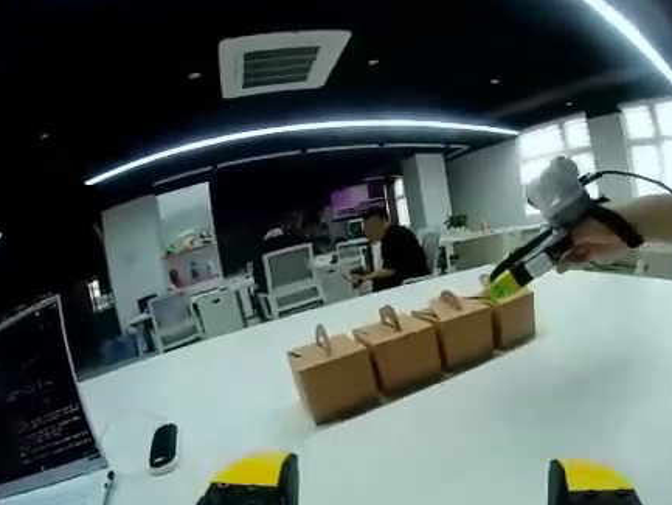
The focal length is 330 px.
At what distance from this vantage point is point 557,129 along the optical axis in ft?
13.853

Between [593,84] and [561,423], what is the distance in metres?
4.504

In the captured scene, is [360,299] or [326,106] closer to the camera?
[360,299]

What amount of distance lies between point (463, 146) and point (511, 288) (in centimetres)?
643.7

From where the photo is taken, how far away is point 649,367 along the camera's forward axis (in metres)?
0.271

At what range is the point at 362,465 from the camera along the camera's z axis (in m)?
0.287

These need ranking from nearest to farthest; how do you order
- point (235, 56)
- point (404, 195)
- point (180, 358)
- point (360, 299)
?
point (180, 358) < point (360, 299) < point (235, 56) < point (404, 195)

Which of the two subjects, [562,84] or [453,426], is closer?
[453,426]

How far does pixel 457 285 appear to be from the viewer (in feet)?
3.516

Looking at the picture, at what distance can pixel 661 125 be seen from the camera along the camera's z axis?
2.569 m

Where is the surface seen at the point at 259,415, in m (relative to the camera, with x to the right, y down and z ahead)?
(-0.127, 0.238, 0.451)

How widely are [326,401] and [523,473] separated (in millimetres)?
257

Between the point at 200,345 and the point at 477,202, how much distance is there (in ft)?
20.129

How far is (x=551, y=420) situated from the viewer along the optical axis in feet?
0.863

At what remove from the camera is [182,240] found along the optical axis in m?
3.746

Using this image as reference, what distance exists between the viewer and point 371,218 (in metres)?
2.808

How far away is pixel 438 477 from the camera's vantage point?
0.781ft

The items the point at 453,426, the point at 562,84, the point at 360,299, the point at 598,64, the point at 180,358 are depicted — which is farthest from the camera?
the point at 562,84

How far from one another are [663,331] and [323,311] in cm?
96.5

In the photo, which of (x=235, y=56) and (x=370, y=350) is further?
(x=235, y=56)

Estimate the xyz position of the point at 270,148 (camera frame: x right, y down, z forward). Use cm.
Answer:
(-104.6, -159.4, 481.0)

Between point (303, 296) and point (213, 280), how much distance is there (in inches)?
58.85

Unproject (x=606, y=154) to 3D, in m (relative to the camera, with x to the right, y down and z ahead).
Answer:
(3.794, -1.705, 3.513)
